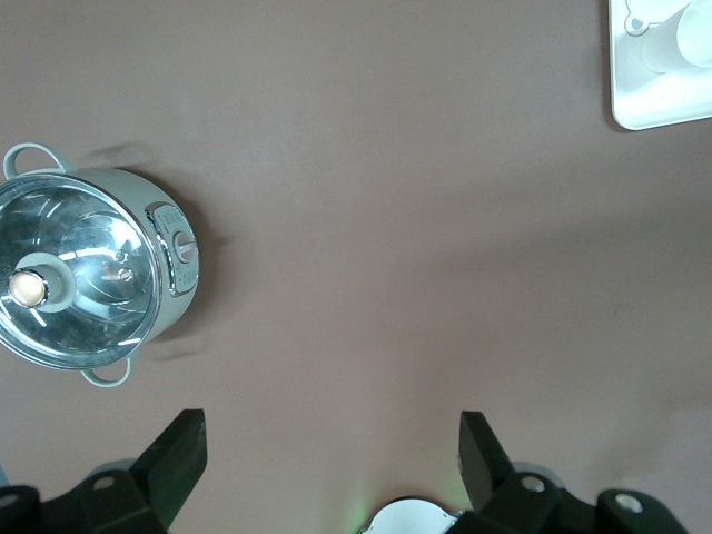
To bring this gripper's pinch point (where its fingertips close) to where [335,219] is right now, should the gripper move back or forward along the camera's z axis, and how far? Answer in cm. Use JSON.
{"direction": "forward", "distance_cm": 45.4}

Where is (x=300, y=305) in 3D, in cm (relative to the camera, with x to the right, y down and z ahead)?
(-8.8, 5.0, 64.9)

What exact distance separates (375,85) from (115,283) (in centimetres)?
44.5

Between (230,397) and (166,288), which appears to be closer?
(166,288)

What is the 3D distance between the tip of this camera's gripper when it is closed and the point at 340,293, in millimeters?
480

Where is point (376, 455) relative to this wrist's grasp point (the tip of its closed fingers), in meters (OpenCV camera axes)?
(0.038, 0.239, 0.540)

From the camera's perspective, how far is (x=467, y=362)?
662 mm

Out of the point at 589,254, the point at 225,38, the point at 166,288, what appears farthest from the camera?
the point at 589,254

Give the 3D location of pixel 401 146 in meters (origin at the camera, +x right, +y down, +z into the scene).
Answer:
(0.057, -0.173, 0.592)

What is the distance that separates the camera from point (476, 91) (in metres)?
0.574

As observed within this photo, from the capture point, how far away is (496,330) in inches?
25.55

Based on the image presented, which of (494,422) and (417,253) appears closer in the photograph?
(417,253)

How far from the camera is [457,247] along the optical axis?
2.041ft

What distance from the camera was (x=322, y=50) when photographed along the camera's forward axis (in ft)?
1.861

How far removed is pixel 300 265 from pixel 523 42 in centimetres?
42.4

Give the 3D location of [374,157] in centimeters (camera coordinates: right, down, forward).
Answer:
(2.0, -15.8, 59.7)

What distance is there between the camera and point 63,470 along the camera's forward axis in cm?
72.7

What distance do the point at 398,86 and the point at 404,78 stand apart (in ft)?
0.040

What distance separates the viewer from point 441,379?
670 mm

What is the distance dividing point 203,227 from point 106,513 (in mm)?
569

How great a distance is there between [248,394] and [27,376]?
1.179 feet

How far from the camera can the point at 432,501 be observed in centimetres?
72.2

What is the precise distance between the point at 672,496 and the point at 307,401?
62.1cm

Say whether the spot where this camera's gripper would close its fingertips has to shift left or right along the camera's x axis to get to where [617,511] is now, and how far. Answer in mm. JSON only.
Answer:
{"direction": "right", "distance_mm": 67}

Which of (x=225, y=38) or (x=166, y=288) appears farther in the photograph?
(x=225, y=38)

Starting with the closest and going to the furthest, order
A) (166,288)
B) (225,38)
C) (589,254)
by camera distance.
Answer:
(166,288) < (225,38) < (589,254)

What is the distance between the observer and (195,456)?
5.69 inches
